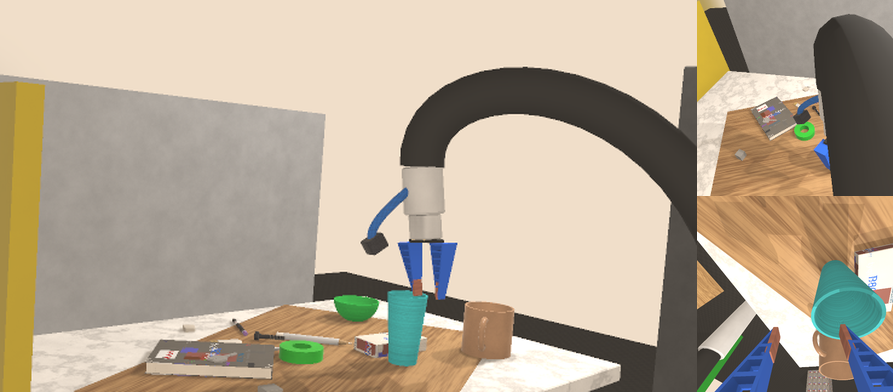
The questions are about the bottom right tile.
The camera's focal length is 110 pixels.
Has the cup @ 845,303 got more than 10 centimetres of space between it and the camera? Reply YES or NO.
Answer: YES
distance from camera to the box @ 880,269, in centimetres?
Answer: roughly 14.1 centimetres
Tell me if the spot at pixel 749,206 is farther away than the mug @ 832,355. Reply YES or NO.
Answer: NO
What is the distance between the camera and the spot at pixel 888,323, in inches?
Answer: roughly 8.5 inches
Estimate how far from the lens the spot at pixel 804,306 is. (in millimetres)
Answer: roughly 238 millimetres
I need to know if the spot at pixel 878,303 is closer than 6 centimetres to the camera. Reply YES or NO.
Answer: NO
